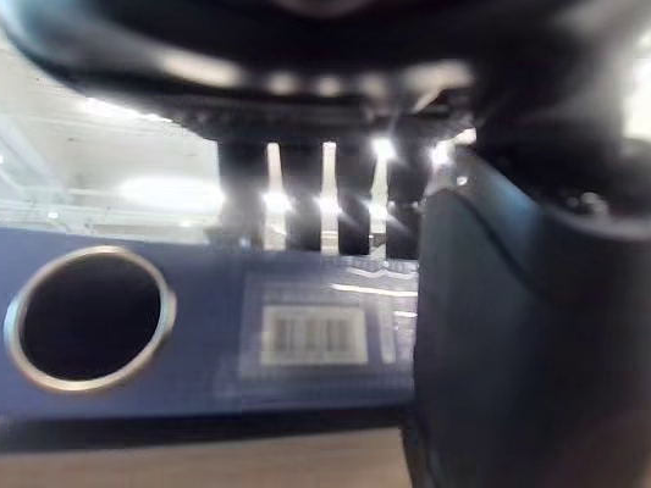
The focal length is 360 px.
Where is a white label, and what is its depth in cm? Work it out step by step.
Pixel: (302, 334)
Edges: (263, 335), (365, 335)
Apparent span = 365 - 263 = 102 px
Actual span ~ 2.0 cm
Distance = focal length * actual span / apparent span = 360 * 2.0 / 102 = 7.1 cm
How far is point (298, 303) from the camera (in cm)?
6.9
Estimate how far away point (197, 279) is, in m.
0.064
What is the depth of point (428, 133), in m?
0.065
